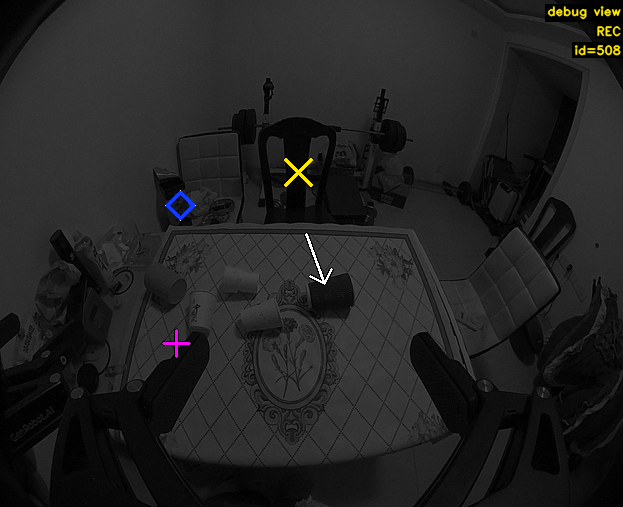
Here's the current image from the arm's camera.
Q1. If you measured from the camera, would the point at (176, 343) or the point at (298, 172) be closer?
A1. The point at (176, 343).

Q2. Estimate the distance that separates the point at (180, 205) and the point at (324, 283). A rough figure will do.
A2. 94cm.

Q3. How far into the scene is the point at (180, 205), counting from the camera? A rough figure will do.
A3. 108cm.

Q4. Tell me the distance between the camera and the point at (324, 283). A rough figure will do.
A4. 56cm.

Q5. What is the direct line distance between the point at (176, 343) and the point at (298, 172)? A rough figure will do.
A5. 106cm.

